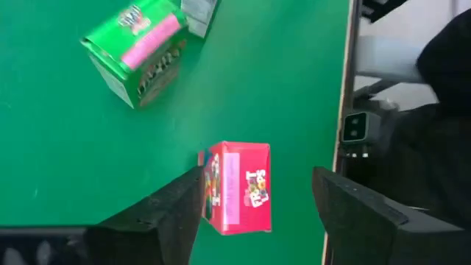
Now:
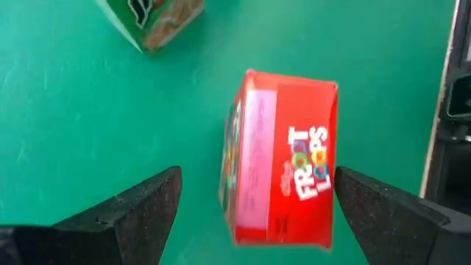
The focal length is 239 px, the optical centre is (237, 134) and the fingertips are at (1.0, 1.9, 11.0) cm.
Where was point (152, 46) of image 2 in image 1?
[142, 103]
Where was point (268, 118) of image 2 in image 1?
[236, 167]
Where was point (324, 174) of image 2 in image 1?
[265, 193]
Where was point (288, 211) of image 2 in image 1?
[248, 214]
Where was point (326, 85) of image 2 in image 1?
[263, 146]
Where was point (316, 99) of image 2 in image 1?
[258, 155]
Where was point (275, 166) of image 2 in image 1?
[240, 192]
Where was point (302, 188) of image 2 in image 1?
[254, 201]
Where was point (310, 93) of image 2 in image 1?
[256, 152]
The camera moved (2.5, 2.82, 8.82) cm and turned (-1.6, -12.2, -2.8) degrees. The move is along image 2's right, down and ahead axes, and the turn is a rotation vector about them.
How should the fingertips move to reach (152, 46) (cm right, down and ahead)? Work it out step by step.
Match in image 1: (142, 103)
Lens distortion: small
Corrected for the turn = (142, 103) rotated by (1.6, 12.2, 2.8) degrees = (198, 95)
Parallax in y = 95 - 46 = 49 px
Pixels from centre = 95 - 134 = -39 px
Depth = (focal length * move down - pixels from centre * move ahead) / parallax = (239 * 2.82 - (-39) * 8.82) / 49 = (673.98 - (-343.98)) / 49 = 1017.96 / 49 = 20.8 cm
Right of the camera ≈ -7.5 cm
Down from the camera ≈ -7.8 cm
From the fingertips = (right, down, depth) - fingertips = (-7.5, -7.8, 20.8) - (1.0, 1.9, 11.0) = (-8.5, -9.7, 9.8) cm
Between the fingers? no
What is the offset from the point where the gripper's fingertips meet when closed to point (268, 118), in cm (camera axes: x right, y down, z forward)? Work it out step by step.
Match in image 1: (236, 167)
Lens distortion: small
Corrected for the turn = (236, 167) rotated by (1.6, 12.2, 2.8) degrees = (286, 162)
Parallax in y = 162 - 118 = 44 px
Pixels from centre = 162 - 134 = 28 px
Depth = (focal length * move down - pixels from centre * move ahead) / parallax = (239 * 2.82 - 28 * 8.82) / 44 = (673.98 - 246.96) / 44 = 427.02 / 44 = 9.7 cm
Right of the camera = (x - centre x) * depth / focal length = (268 - 237) * 9.7 / 239 = 1.3 cm
Down from the camera = (y - centre y) * depth / focal length = (118 - 134) * 9.7 / 239 = -0.6 cm
From the fingertips = (right, down, depth) - fingertips = (1.3, -0.6, 9.7) - (1.0, 1.9, 11.0) = (0.3, -2.5, -1.3) cm
Between the fingers? no
